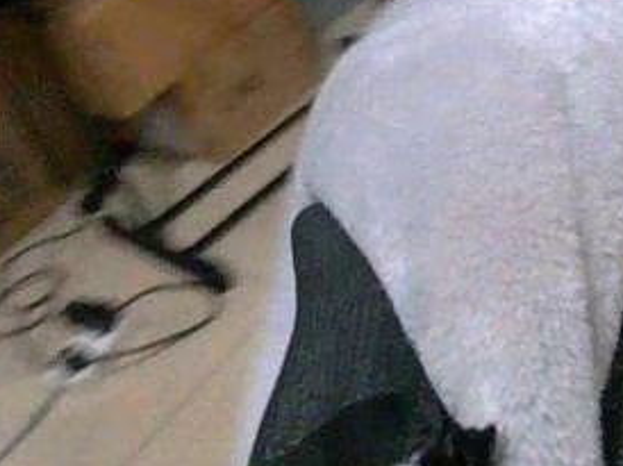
<question>Please determine how far apart the spot at pixel (351, 301) and the pillow seen at (576, 151) are. Use centimetres.</question>
<answer>2.0 centimetres.</answer>
<question>Of the spot at pixel (108, 326) and the pillow seen at (576, 151), which is a longer way from the camera?</question>
<answer>The spot at pixel (108, 326).</answer>
<question>What distance is the spot at pixel (351, 301) from the camera at in centimetres?</question>
<answer>6.8 centimetres.</answer>
<question>How far does the spot at pixel (426, 139) sit from the spot at pixel (526, 153) in centimetres?</question>
<answer>0.8 centimetres.</answer>
<question>Find the depth of the spot at pixel (426, 139). Use centimetres.</question>
<answer>6.9 centimetres.</answer>
<question>I want to know how far the spot at pixel (560, 185) is from the camera. Use centimetres.</question>
<answer>6.4 centimetres.</answer>
<question>At what distance from the camera does the spot at pixel (396, 157) appear in centimetres?</question>
<answer>7.0 centimetres.</answer>
